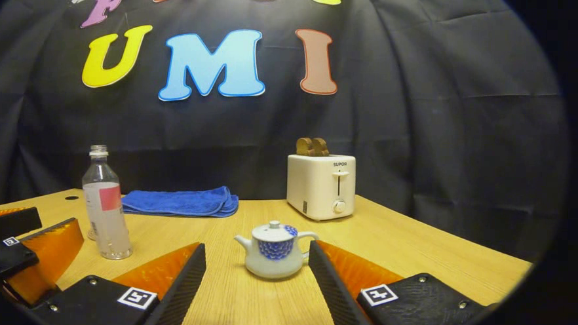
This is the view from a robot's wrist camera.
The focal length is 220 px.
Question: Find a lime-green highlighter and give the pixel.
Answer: Not visible

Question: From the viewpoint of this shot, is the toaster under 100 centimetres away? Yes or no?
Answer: Yes

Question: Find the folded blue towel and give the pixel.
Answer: <180, 202>

